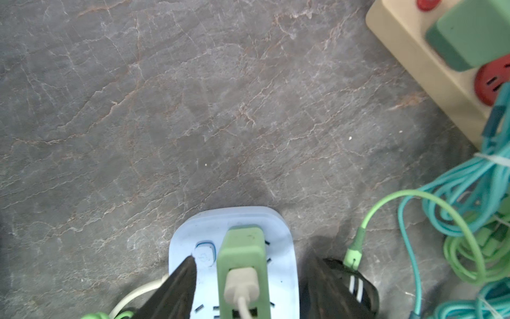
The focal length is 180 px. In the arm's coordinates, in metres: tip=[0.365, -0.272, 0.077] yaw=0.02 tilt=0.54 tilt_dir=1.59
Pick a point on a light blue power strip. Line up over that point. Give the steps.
Light blue power strip: pixel (287, 248)
Spot straight below the gripper: (253, 261)
Gap right in the image ≈ 0.026 m
Gap up in the image ≈ -0.009 m (measured parallel to the ground, though from here the point appears above the landing spot)
Image right, in the arm's axes = (cos(yaw), sin(yaw)) = (cos(0.02), sin(0.02)) = (1.000, 0.020)
Image up, in the arm's axes = (-sin(yaw), cos(yaw)) = (-0.020, 1.000)
Move = gap right × image right + gap up × image up = 0.026 × (1.000, 0.020) + (-0.009) × (-0.020, 1.000) = (0.026, -0.008) m
Target = tip + move = (0.365, -0.272) + (0.026, -0.008) = (0.391, -0.280) m
Distance to move = √(0.026² + (-0.008)²) = 0.027 m
Already lined up (within 0.02 m)? 0.027 ≥ 0.02, so no
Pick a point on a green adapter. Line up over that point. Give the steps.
Green adapter: pixel (242, 257)
Spot straight below the gripper: (253, 261)
Gap right in the image ≈ -0.005 m
Gap up in the image ≈ 0.003 m
Image right, in the arm's axes = (cos(yaw), sin(yaw)) = (cos(0.02), sin(0.02)) = (1.000, 0.020)
Image up, in the arm's axes = (-sin(yaw), cos(yaw)) = (-0.020, 1.000)
Move = gap right × image right + gap up × image up = -0.005 × (1.000, 0.020) + 0.003 × (-0.020, 1.000) = (-0.005, 0.003) m
Target = tip + move = (0.365, -0.272) + (-0.005, 0.003) = (0.360, -0.269) m
Distance to move = √((-0.005)² + 0.003²) = 0.006 m
Already lined up (within 0.02 m)? 0.006 < 0.02, so yes
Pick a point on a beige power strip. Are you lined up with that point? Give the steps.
Beige power strip: pixel (431, 68)
Spot straight below the gripper: (253, 261)
Gap right in the image ≈ 0.148 m
Gap up in the image ≈ 0.126 m
Image right, in the arm's axes = (cos(yaw), sin(yaw)) = (cos(0.02), sin(0.02)) = (1.000, 0.020)
Image up, in the arm's axes = (-sin(yaw), cos(yaw)) = (-0.020, 1.000)
Move = gap right × image right + gap up × image up = 0.148 × (1.000, 0.020) + 0.126 × (-0.020, 1.000) = (0.145, 0.129) m
Target = tip + move = (0.365, -0.272) + (0.145, 0.129) = (0.510, -0.143) m
Distance to move = √(0.145² + 0.129²) = 0.194 m
Lined up (within 0.02 m)? 0.194 ≥ 0.02, so no
